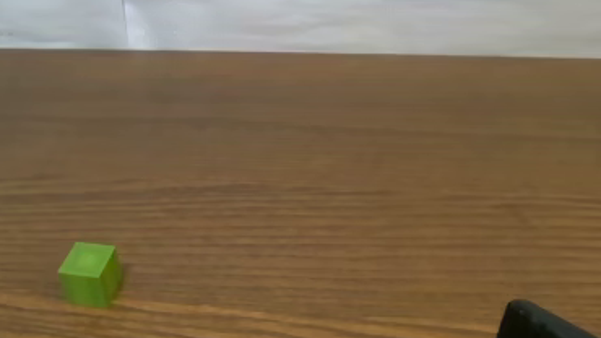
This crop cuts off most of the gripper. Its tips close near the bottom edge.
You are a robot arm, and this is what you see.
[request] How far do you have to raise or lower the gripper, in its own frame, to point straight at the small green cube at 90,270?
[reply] down: 13.1 cm
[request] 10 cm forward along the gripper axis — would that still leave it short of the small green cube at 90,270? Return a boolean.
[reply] true
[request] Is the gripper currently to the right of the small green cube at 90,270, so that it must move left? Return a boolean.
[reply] true
